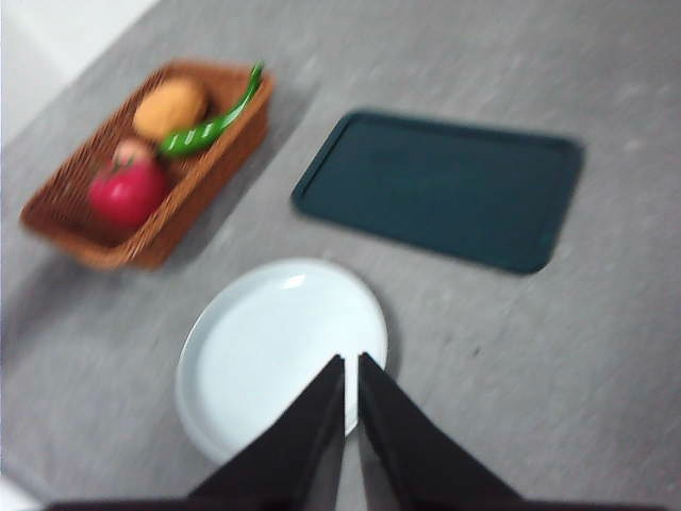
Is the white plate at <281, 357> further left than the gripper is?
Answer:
Yes
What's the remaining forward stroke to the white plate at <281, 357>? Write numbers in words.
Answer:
Twenty-six centimetres
